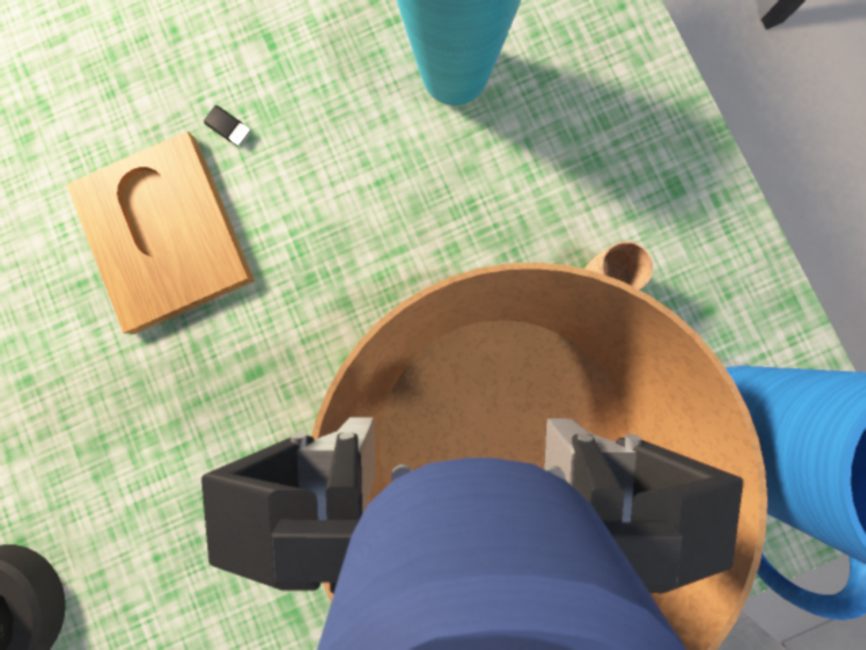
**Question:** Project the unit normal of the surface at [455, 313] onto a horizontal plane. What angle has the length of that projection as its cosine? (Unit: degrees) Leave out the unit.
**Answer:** 13

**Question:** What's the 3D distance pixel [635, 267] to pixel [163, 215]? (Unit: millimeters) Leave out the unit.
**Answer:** 346

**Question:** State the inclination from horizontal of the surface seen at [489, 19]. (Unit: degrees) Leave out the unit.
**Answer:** 83

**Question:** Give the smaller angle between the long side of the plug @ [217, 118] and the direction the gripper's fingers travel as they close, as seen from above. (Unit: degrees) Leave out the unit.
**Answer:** 35

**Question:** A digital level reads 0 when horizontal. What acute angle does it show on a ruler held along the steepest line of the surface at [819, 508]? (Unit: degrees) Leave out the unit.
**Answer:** 90

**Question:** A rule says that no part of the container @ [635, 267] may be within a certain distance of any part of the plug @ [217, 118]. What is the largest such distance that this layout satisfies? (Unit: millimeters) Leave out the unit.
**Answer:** 271

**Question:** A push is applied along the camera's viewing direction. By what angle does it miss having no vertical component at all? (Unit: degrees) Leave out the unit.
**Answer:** 86

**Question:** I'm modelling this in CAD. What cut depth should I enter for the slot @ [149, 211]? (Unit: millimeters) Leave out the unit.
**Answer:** 6

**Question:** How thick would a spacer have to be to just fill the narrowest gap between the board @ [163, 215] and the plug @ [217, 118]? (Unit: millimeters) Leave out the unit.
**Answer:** 12

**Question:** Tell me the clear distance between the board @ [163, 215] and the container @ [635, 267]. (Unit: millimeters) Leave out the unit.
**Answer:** 243

